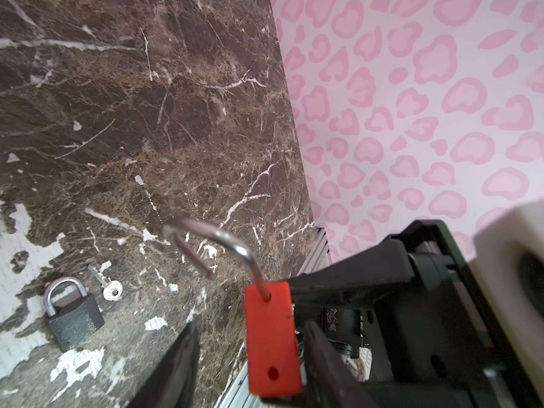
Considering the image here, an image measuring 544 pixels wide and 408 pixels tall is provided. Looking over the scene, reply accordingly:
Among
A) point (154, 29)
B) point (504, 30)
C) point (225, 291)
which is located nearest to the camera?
point (154, 29)

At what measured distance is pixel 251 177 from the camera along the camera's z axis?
0.42 m

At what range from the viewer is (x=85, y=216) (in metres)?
0.19

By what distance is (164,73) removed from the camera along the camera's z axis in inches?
10.66

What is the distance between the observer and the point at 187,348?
0.07m

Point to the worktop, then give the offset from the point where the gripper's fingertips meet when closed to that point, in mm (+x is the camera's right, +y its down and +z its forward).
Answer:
(109, 106), offset (-151, -142, 118)

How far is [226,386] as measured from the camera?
1.049 feet

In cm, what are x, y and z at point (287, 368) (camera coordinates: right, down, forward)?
(0.5, 5.9, 8.8)

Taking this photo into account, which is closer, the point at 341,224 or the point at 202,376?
the point at 202,376

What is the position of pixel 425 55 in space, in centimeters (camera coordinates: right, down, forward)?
(33.2, -30.4, 53.7)

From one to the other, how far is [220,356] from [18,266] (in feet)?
0.83

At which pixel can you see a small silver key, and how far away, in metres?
[109,286], 0.198 metres

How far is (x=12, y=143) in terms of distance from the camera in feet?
0.49

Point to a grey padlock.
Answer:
(73, 315)

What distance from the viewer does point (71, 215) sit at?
17.8cm

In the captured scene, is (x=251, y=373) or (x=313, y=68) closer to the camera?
(x=251, y=373)

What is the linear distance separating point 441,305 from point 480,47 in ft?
2.02

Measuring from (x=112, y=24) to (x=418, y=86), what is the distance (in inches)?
23.87

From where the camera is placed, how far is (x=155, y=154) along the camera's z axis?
25.1 centimetres

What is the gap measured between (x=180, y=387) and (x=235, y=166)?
333 mm
